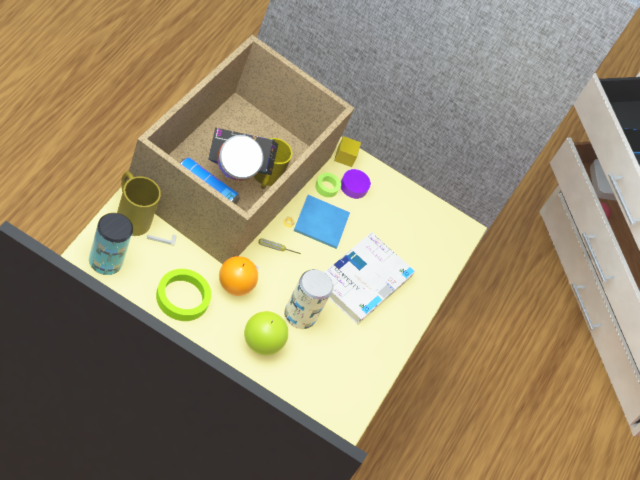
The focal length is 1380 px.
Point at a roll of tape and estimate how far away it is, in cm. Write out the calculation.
Position in the image: (188, 278)
Opposite edges: (159, 282), (207, 307)
Span in the image = √((207 - 159)² + (307 - 282)²) = 54 px
Physical span ≈ 10.2 cm
Depth = focal length · physical span / span in the image = 1380 · 10.2 / 54 = 260.7 cm
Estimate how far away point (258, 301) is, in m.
2.672
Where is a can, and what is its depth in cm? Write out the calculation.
Position in the image: (110, 243)
Opposite edges: (94, 238), (127, 249)
Span in the image = √((127 - 94)² + (249 - 238)²) = 35 px
Physical span ≈ 6.4 cm
Depth = focal length · physical span / span in the image = 1380 · 6.4 / 35 = 252.3 cm
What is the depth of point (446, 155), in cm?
311.4
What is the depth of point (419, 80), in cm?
299.9
